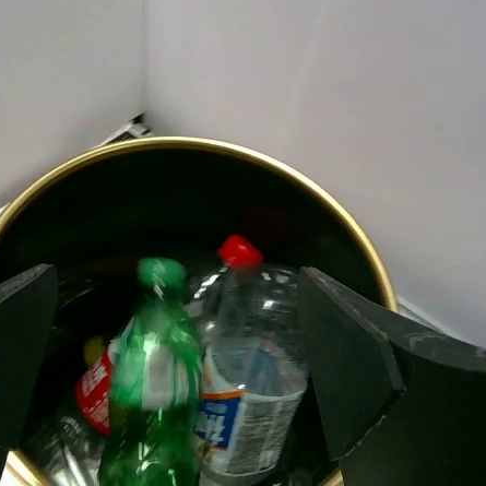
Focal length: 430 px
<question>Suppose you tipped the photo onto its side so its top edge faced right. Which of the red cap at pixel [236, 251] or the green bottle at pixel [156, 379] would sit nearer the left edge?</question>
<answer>The green bottle</answer>
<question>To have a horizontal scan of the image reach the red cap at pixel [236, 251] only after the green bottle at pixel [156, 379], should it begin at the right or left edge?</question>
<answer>Left</answer>
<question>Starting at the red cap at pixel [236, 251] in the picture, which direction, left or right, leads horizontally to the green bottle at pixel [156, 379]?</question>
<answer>Left</answer>
